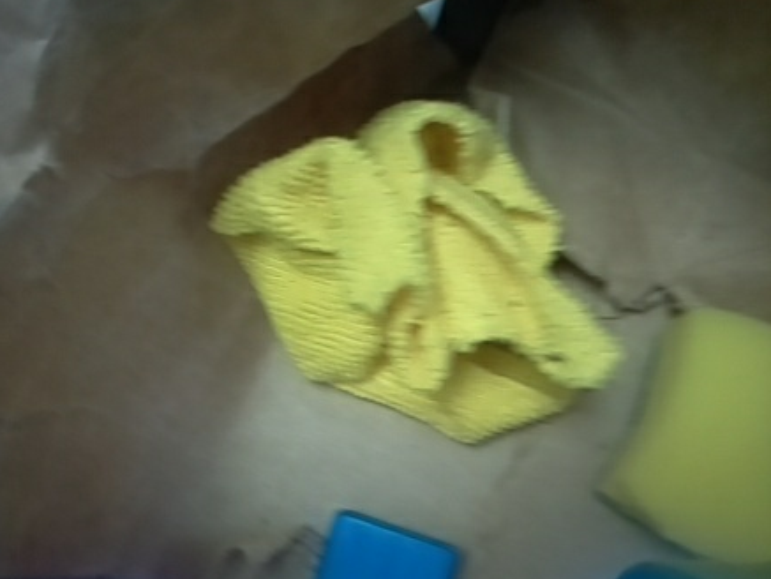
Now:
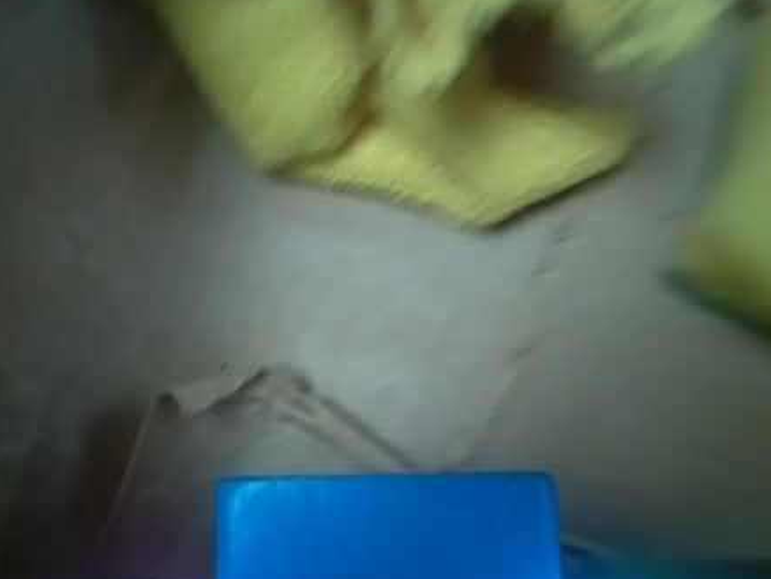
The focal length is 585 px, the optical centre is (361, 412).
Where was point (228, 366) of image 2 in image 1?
[268, 520]
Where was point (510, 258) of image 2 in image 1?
[484, 465]
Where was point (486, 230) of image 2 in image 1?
[467, 445]
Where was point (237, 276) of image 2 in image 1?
[280, 453]
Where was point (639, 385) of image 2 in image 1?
[571, 571]
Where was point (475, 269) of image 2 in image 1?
[457, 470]
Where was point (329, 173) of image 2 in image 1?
[356, 390]
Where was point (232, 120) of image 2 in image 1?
[292, 350]
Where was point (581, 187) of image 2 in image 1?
[540, 419]
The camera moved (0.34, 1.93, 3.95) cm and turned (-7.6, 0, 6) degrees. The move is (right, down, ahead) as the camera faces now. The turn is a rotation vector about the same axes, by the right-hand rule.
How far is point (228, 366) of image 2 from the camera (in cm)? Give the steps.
Match in image 1: (268, 520)
Lens distortion: small
With the camera's turn undone = (268, 520) rotated by (7.6, 0, -6) degrees = (277, 450)
Shift in y = 450 - 366 = 84 px
Pixels from centre = 450 - 412 = 38 px
Depth = (focal length · move down - pixels from centre · move ahead) / shift = (585 · 1.93 - 38 · 3.95) / 84 = (1129.05 - 150.1) / 84 = 978.95 / 84 = 11.7 cm
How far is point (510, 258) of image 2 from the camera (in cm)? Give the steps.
Match in image 1: (484, 465)
Lens distortion: small
With the camera's turn undone = (484, 465) rotated by (7.6, 0, -6) degrees = (485, 374)
Shift in y = 374 - 258 = 116 px
Pixels from centre = 374 - 412 = -38 px
Depth = (focal length · move down - pixels from centre · move ahead) / shift = (585 · 1.93 - (-38) · 3.95) / 116 = (1129.05 - (-150.1)) / 116 = 1279.15 / 116 = 11.0 cm
